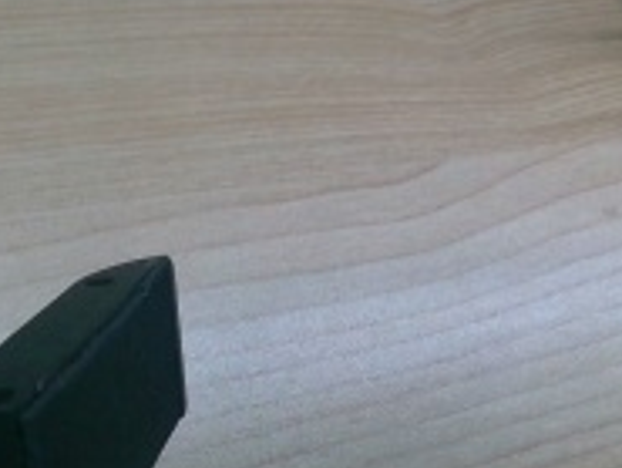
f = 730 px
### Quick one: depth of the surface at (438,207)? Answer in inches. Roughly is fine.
6 in.

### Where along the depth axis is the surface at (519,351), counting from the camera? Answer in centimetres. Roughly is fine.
15 cm.

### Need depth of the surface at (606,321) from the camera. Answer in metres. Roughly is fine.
0.15 m.

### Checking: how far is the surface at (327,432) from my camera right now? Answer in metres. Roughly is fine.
0.13 m.

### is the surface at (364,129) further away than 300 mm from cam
No.

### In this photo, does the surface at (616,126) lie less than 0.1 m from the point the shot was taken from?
No.

